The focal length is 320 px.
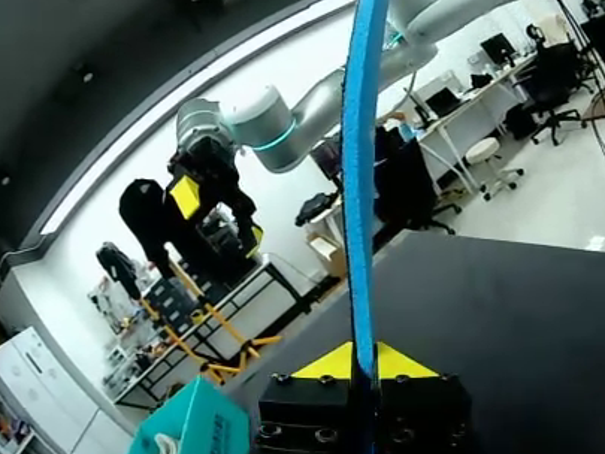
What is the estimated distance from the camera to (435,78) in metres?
3.28

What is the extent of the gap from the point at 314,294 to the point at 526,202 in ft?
7.16

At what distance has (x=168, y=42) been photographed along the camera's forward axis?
8.488ft

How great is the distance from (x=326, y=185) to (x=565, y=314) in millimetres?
2965

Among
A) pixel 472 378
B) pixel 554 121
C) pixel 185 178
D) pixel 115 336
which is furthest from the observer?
pixel 115 336

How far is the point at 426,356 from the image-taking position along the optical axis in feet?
1.46

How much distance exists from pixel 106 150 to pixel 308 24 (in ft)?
8.19

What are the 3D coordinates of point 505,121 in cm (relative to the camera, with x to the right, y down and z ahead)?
(233.6, -127.0, 300.2)

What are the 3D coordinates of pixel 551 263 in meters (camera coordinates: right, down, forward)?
(0.384, 0.060, 0.378)

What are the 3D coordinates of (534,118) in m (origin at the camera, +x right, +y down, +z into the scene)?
(2.550, -1.258, 2.700)

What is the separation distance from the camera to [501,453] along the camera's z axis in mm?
217

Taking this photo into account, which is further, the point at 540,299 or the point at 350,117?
the point at 540,299

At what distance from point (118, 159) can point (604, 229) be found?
13.250 ft

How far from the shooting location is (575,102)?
2.40 metres

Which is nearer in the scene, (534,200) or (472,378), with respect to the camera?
(472,378)

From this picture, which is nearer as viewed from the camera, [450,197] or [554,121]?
[554,121]

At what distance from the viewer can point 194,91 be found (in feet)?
9.75

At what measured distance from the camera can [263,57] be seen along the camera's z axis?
3.08 metres

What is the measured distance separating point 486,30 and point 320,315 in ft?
15.29

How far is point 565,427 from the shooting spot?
0.588 feet

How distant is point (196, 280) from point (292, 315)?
43.24 inches

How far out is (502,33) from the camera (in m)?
3.23

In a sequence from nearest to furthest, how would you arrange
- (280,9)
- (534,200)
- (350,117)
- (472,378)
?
(350,117) < (472,378) < (534,200) < (280,9)
